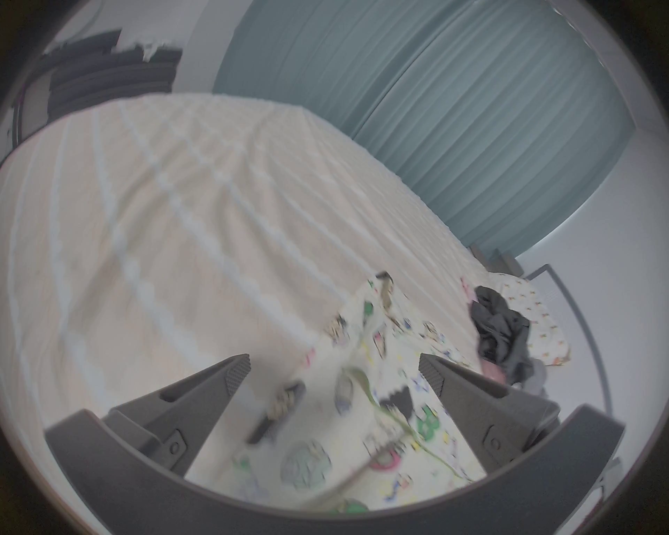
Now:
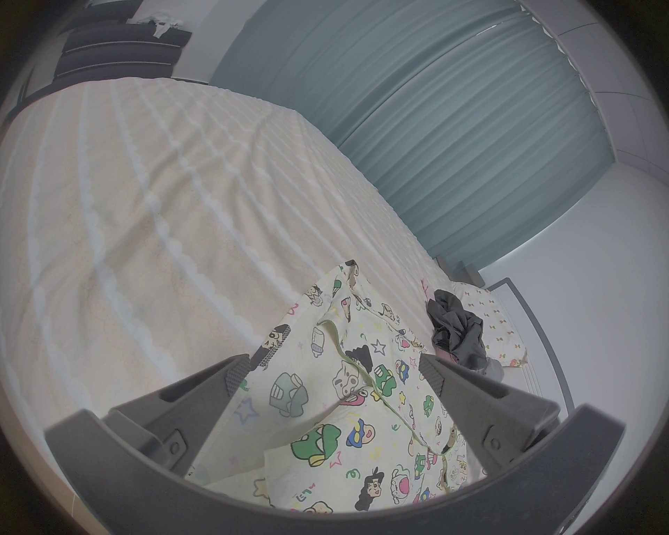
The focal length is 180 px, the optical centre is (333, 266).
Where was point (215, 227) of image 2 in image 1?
[198, 256]
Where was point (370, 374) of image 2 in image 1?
[410, 421]
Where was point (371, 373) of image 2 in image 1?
[411, 419]
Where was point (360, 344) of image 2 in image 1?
[398, 386]
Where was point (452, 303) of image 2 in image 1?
[497, 303]
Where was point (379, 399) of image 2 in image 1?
[420, 447]
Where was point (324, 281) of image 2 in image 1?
[350, 307]
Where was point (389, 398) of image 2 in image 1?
[430, 442]
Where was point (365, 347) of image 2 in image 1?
[405, 388]
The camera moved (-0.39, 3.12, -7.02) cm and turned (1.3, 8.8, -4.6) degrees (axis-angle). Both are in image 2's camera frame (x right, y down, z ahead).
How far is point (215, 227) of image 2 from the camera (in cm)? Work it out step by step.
In image 1: (198, 256)
Lens distortion: too large to triangulate
Depth by eye ≈ 19.9 cm
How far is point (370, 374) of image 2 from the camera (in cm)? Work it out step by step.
In image 1: (410, 421)
Lens distortion: too large to triangulate
Depth by eye ≈ 22.8 cm
